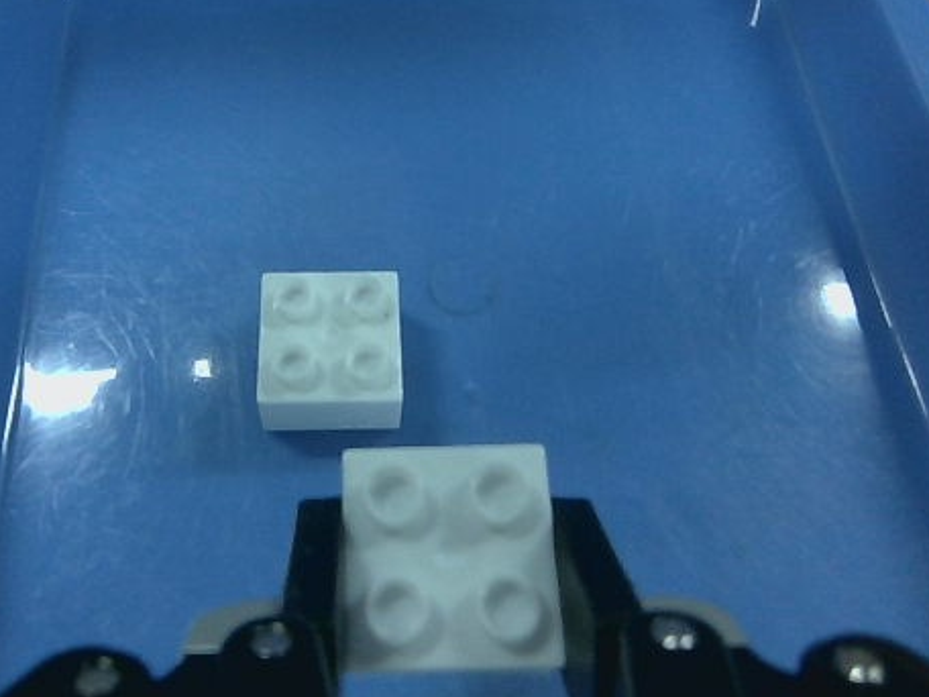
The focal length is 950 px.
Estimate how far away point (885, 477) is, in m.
0.218
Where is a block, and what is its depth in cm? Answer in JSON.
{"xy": [449, 563], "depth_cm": 13.7}
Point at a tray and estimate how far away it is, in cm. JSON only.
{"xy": [630, 92], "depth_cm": 27.4}
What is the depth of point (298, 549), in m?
0.135
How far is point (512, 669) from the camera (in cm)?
12.9
